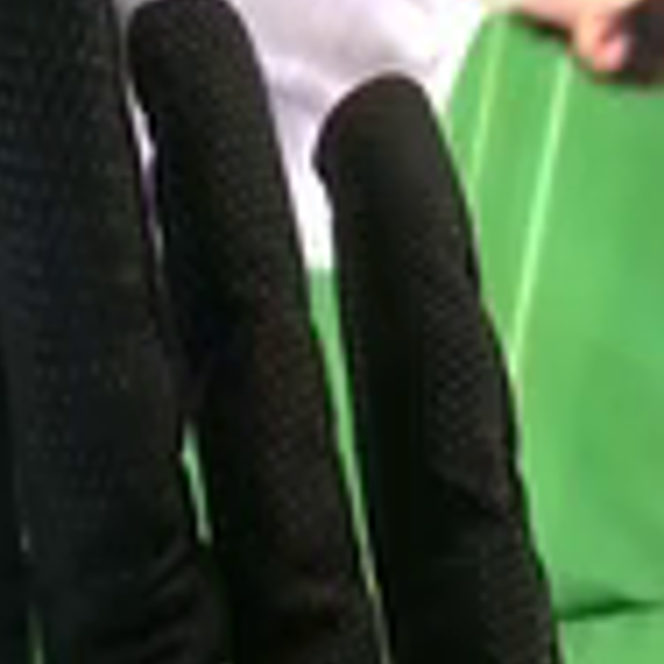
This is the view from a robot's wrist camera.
<question>If I'm looking through this camera, how far away is the surface at x=533, y=257 in meters? No need to be exact.</question>
<answer>1.4 m</answer>
<question>So how far is the surface at x=575, y=420 from the surface at x=533, y=257 in meters? No need to be exact.</question>
<answer>0.2 m</answer>
<question>Could you estimate how far the surface at x=596, y=314 is from the camera in meters? No need to be exact.</question>
<answer>1.4 m</answer>
<question>Report the depth value at the surface at x=653, y=370. I need it in meters. No need to be exact.</question>
<answer>1.4 m</answer>
<question>If I'm looking through this camera, how far away is the surface at x=575, y=420 in meters? No need to be exact.</question>
<answer>1.4 m</answer>
